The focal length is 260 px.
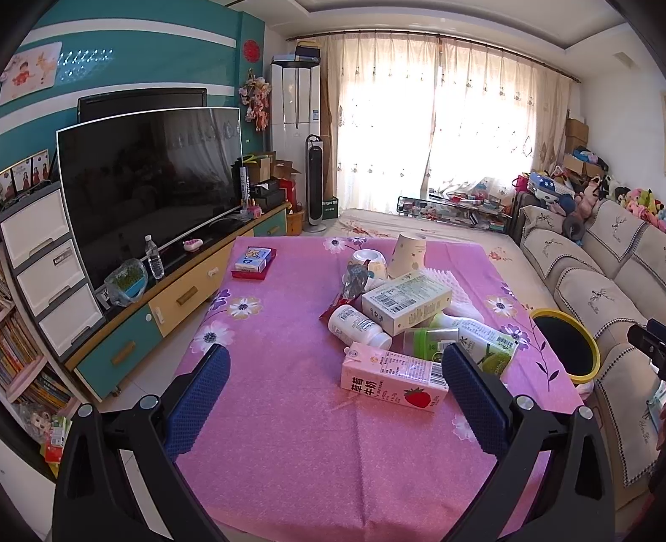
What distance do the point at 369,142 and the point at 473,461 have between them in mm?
3044

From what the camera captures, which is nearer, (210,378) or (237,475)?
(210,378)

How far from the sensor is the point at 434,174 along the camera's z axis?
2710 millimetres

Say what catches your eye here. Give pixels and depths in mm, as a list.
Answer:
- strawberry milk carton [393,382]: 259 mm

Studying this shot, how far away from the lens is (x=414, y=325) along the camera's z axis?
342 mm

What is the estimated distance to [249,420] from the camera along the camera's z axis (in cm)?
25.0

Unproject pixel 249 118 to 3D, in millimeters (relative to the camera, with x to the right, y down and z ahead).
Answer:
(-788, -1444, 2066)

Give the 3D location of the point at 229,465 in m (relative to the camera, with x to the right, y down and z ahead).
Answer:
(-0.108, 0.202, 0.198)

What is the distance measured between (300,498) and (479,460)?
195mm

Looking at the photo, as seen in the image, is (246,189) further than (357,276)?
Yes

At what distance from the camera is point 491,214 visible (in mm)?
2362

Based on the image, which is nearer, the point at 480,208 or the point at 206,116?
the point at 206,116

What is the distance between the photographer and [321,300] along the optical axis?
0.459 m

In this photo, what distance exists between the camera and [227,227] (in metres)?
1.718

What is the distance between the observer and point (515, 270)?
5.435 ft

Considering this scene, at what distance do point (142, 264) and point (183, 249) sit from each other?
0.355 m

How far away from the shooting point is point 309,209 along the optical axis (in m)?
2.646

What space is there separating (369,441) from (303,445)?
71mm
